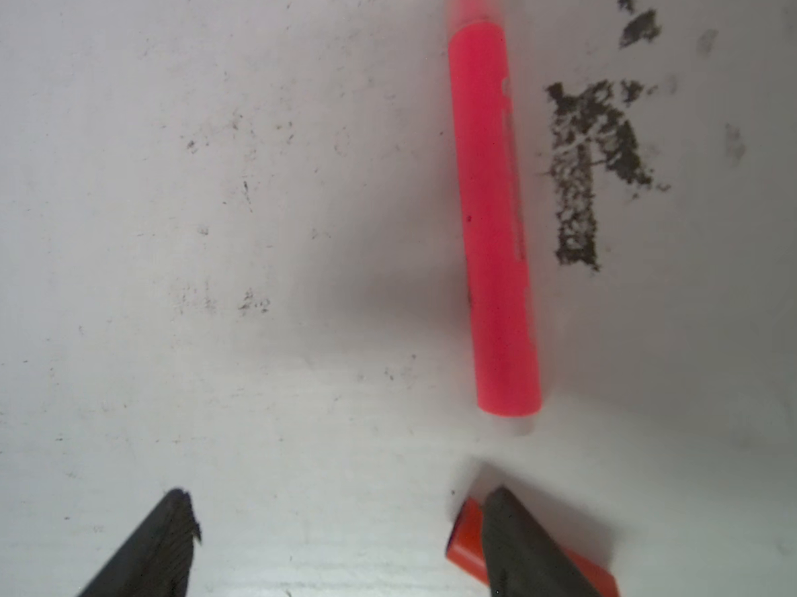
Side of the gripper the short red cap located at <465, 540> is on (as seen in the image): right
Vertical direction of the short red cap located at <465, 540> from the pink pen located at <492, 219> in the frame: down
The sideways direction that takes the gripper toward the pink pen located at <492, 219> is right.
